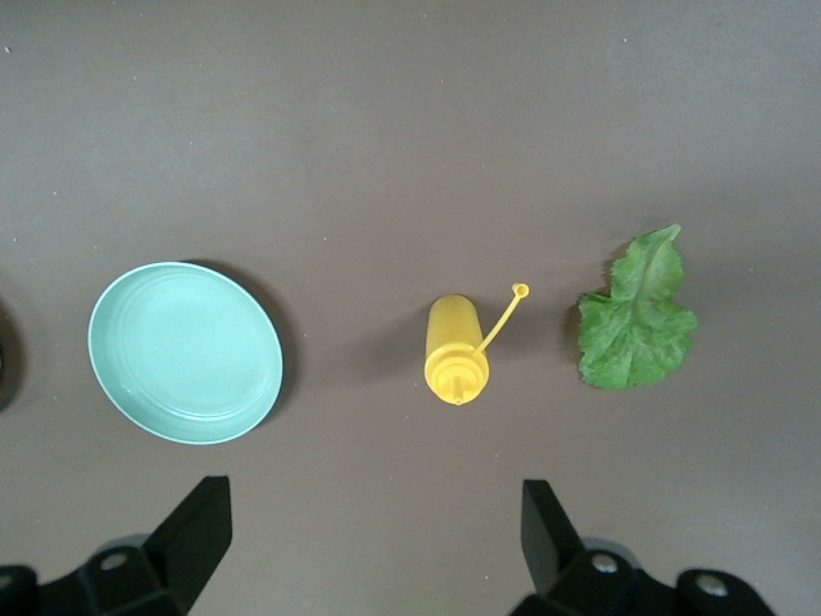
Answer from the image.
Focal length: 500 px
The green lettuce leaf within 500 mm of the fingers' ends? Yes.
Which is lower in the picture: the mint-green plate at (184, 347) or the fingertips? The fingertips.
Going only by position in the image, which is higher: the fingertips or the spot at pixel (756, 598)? The fingertips.
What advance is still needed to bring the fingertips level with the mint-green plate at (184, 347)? 355 mm.
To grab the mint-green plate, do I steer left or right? Left.
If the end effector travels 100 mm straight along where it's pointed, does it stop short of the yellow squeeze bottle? Yes.
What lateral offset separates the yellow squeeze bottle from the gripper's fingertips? 44 mm to the right.
